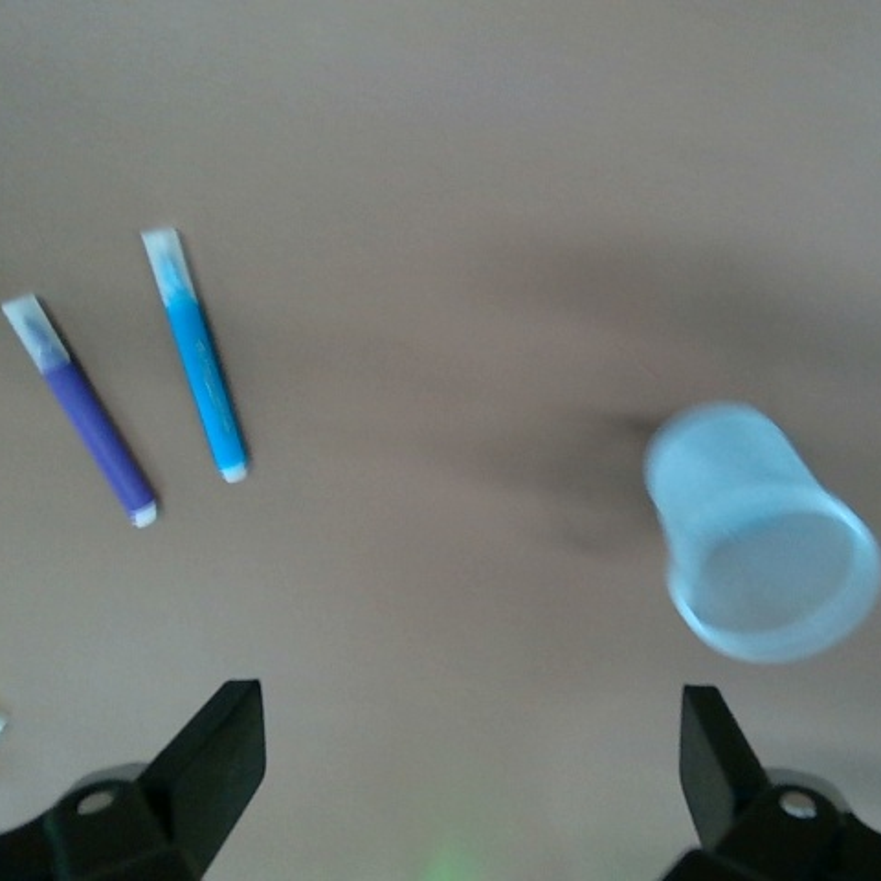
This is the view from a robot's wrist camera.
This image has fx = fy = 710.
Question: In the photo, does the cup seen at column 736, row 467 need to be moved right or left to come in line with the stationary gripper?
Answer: left

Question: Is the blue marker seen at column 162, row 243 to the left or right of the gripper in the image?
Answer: left

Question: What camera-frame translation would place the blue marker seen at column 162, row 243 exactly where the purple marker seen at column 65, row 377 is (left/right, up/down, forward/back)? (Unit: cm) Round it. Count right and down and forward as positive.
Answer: -6, 6, 3

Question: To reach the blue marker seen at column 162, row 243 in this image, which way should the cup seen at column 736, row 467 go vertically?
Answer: up

